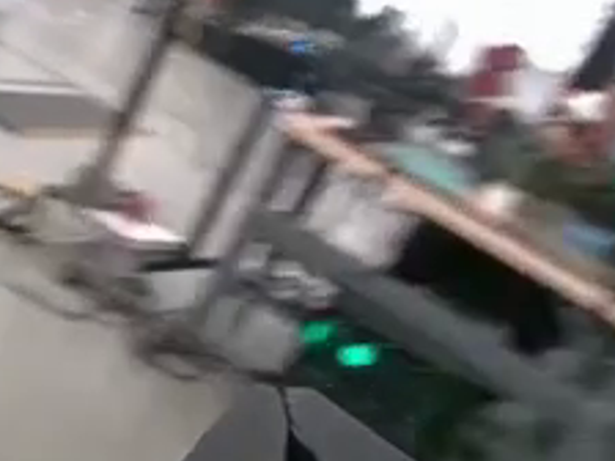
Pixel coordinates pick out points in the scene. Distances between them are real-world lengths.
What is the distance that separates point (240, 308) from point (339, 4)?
1.093 meters

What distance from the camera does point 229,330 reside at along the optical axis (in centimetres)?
311.4

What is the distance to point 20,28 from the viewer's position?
4662 millimetres

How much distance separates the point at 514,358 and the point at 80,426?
123.6 centimetres

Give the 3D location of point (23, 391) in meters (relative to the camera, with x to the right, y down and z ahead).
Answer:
(-0.756, 0.426, 2.285)

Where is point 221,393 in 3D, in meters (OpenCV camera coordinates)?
(-0.279, 0.517, 2.793)

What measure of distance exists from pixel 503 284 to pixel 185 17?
4.196 ft

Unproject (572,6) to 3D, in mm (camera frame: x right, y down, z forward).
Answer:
(1087, -929, 3909)

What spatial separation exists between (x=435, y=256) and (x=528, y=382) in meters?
0.460

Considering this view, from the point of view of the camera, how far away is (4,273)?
283.8 centimetres

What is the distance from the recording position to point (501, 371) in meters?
2.589

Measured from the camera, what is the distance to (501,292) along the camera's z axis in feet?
9.058

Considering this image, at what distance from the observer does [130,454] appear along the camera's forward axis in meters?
2.257

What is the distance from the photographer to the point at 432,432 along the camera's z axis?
2581mm

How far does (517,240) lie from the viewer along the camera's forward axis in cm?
252.3

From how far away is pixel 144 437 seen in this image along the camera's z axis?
7.713 feet
